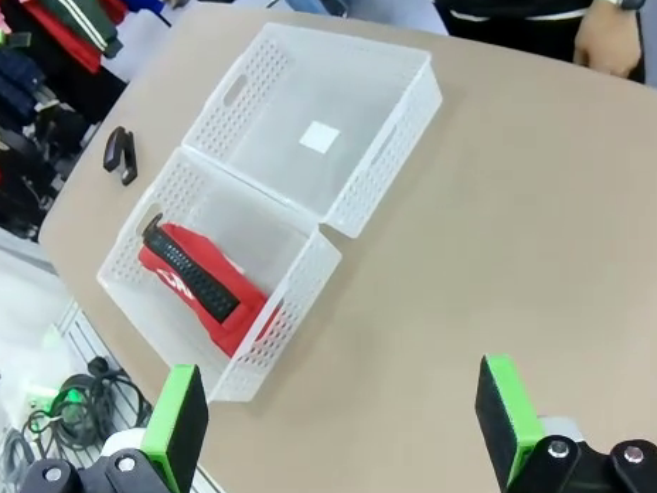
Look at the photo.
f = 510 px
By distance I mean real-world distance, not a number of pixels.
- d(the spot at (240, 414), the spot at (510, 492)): 0.500 m.
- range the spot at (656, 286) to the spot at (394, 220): 0.273 m.
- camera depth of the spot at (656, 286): 0.377 m.
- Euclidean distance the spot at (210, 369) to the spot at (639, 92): 0.555 m.
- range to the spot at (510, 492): 0.083 m.
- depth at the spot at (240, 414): 0.544 m.
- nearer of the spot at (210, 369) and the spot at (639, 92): The spot at (639, 92).
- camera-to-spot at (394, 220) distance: 0.538 m.
